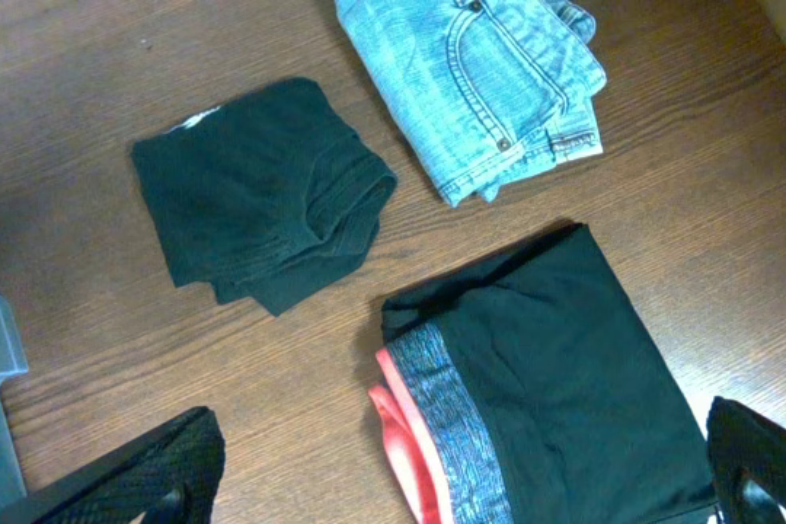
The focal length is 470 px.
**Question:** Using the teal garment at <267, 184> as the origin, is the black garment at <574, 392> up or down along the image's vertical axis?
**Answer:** Down

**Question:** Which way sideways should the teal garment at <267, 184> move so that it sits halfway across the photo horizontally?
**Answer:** Right

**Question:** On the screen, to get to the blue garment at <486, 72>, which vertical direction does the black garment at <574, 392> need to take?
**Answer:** Up

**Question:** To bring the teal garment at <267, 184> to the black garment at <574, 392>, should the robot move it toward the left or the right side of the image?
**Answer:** Right

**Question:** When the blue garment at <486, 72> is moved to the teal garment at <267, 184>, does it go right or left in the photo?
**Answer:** Left

